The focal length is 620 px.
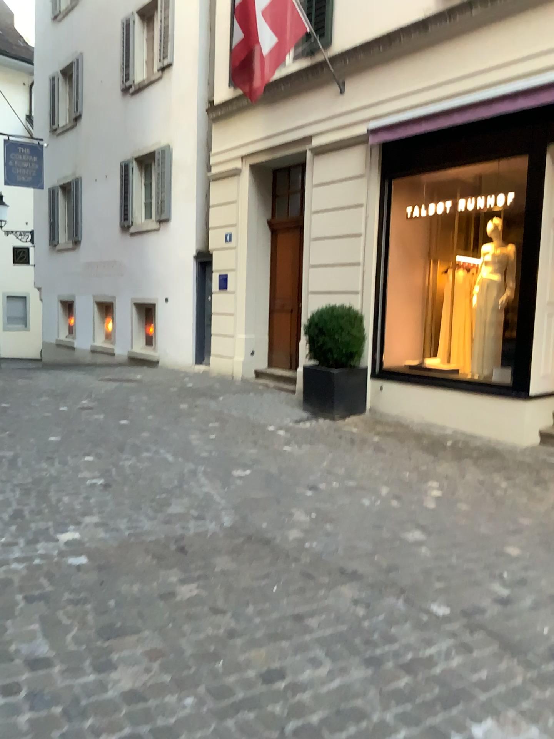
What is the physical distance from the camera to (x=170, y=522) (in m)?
3.53

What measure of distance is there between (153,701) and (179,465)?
2.82 metres

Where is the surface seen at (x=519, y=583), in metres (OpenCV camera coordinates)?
(1.25, 1.14, 3.17)

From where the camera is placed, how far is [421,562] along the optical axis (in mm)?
3322

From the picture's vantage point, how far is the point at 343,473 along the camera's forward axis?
4.87m

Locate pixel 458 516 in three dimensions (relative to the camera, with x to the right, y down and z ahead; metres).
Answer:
(1.23, 1.05, 4.15)

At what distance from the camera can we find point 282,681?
2.13m

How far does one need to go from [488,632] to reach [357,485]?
202 centimetres

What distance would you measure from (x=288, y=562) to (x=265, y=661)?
0.90 m

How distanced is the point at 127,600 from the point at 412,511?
2.22 meters

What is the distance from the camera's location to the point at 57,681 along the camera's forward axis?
6.60 ft

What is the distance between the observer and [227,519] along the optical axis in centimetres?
368

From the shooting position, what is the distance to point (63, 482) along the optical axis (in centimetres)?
402

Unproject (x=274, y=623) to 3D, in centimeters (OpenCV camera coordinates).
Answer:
(-1, 107, 251)

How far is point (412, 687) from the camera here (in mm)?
2172

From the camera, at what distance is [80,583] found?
2.68 metres
